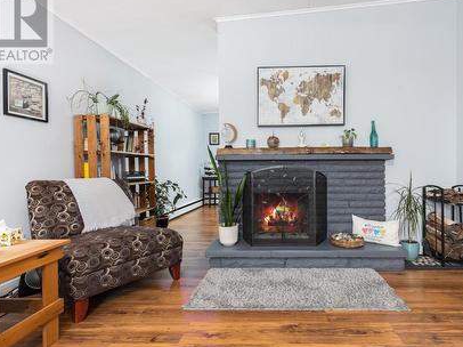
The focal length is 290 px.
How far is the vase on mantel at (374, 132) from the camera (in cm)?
309.4
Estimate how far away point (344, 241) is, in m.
2.773
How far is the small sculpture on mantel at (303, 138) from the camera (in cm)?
316.2
